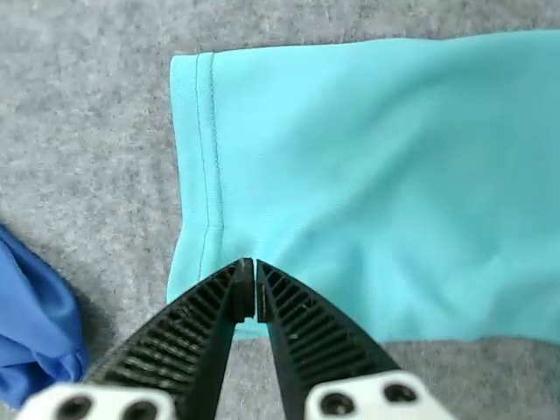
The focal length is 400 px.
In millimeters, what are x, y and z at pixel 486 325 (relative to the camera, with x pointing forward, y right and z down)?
(181, 98, 54)

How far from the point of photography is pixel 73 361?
18.5 centimetres

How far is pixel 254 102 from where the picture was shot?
0.17 meters

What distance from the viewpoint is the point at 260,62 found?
0.17 m

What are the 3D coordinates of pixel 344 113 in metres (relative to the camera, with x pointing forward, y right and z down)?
(0.168, 0.031, -0.039)

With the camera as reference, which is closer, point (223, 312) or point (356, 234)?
point (223, 312)

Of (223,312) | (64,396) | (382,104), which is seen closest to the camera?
(64,396)

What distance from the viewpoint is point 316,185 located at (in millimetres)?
175

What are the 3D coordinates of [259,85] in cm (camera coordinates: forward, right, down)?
(17.2, -0.4, -5.2)

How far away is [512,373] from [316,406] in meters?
0.17

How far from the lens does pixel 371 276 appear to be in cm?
17.8

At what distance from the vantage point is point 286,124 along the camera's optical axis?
0.17m

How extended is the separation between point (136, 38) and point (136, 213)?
0.08m

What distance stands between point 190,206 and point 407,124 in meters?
0.10

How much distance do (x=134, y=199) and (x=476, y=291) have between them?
16.3 centimetres

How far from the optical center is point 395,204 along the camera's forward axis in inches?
6.88

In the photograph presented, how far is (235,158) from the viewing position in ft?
0.58

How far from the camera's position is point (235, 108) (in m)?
0.17

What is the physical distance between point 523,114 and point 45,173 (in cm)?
21.9

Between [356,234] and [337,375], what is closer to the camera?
[337,375]

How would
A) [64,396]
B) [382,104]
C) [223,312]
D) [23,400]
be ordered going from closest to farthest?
[64,396] → [223,312] → [382,104] → [23,400]

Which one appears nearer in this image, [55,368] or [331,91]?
[331,91]

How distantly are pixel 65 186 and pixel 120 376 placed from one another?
145mm
